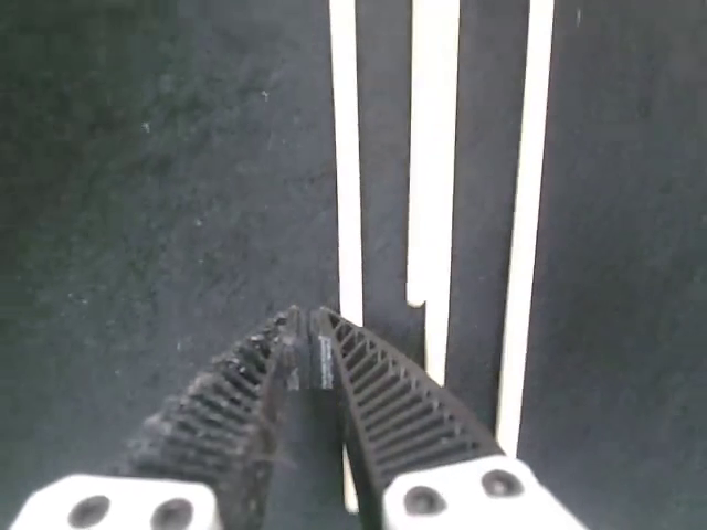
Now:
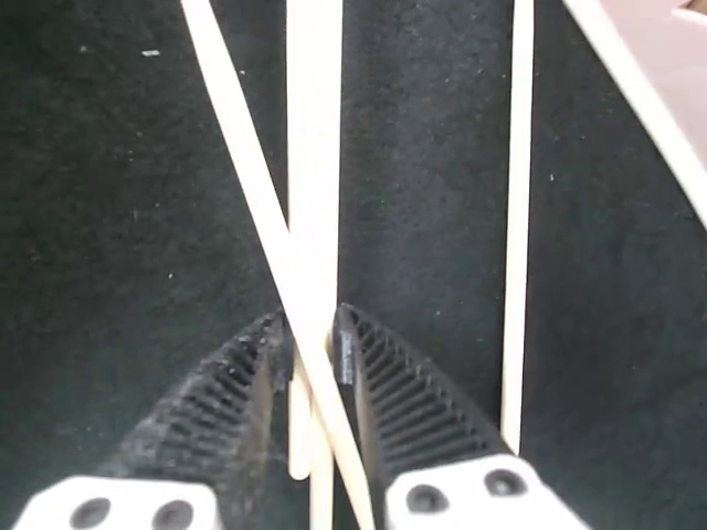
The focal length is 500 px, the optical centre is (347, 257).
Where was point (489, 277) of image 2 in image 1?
[502, 141]
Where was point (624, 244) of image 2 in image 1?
[653, 106]
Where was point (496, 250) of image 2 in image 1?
[510, 109]
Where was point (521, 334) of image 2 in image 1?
[534, 204]
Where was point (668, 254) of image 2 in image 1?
[700, 119]
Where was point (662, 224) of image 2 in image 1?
[695, 85]
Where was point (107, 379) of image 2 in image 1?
[88, 244]
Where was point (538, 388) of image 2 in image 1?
[550, 263]
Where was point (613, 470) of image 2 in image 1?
[626, 351]
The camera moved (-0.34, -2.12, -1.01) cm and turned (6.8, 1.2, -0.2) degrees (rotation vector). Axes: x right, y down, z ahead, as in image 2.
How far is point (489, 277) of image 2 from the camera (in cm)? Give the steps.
Same point in image 1: (502, 141)
Lens distortion: small
With the camera's turn undone = (502, 141) rotated by (-6.8, -1.2, 0.2) degrees = (488, 203)
Disparity in y = 203 - 277 = -74 px
Pixels from centre = 203 - 257 = -54 px
Depth = (focal length * move down - pixels from centre * move ahead) / disparity = (500 * (-2.12) - (-54) * (-1.01)) / (-74) = (-1060 - 54.54) / (-74) = -1114.54 / (-74) = 15.1 cm
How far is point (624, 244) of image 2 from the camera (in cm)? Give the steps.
Same point in image 1: (653, 106)
Lens distortion: small
With the camera's turn undone = (653, 106) rotated by (-6.8, -1.2, 0.2) degrees = (631, 171)
Disparity in y = 171 - 244 = -73 px
Pixels from centre = 171 - 257 = -86 px
Depth = (focal length * move down - pixels from centre * move ahead) / disparity = (500 * (-2.12) - (-86) * (-1.01)) / (-73) = (-1060 - 86.86) / (-73) = -1146.86 / (-73) = 15.7 cm
